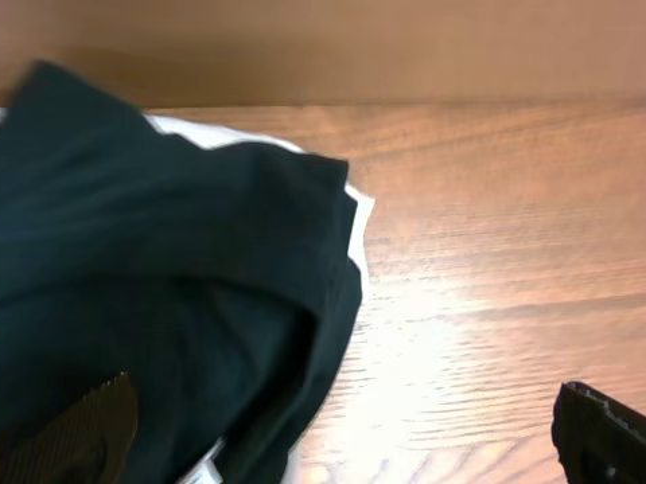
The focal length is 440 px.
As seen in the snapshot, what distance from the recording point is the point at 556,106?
0.349m

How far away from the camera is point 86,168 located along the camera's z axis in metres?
0.187

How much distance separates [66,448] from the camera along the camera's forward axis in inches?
2.97

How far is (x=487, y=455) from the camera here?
0.290 metres

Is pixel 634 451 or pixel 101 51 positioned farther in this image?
pixel 101 51

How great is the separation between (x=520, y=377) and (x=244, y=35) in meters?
0.284

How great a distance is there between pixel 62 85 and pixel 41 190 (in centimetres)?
5.8

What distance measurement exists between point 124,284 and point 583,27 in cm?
27.9

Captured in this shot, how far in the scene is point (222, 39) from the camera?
23.9 centimetres

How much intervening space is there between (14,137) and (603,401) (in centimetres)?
23.1

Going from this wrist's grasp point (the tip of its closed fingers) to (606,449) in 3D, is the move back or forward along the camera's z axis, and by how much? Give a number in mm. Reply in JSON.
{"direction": "back", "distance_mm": 21}

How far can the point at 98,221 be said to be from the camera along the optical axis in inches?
7.05

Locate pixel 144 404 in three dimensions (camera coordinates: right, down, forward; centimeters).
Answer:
(-6.7, 6.1, 16.8)

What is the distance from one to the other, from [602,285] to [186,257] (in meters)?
0.304

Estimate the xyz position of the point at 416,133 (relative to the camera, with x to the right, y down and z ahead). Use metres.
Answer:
(0.073, -0.084, 0.336)

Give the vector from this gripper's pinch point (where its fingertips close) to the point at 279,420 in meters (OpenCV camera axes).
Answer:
(-0.022, 0.039, 0.086)

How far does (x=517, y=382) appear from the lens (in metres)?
0.302

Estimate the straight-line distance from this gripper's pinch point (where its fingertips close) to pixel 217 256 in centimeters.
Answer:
10.1

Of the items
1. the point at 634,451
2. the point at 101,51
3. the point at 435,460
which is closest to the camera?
the point at 634,451

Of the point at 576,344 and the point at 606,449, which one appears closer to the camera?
the point at 606,449

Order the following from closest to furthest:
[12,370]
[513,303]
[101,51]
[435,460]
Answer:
1. [12,370]
2. [101,51]
3. [435,460]
4. [513,303]

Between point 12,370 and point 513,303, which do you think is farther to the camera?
point 513,303

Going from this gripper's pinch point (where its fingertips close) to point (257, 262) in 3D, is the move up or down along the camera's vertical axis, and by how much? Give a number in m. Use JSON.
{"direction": "up", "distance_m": 0.025}

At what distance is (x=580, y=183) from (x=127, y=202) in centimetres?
32.6

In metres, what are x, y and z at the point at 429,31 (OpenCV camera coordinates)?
(0.060, -0.118, 0.241)

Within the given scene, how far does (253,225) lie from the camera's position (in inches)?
7.34

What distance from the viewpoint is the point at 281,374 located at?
0.187 metres
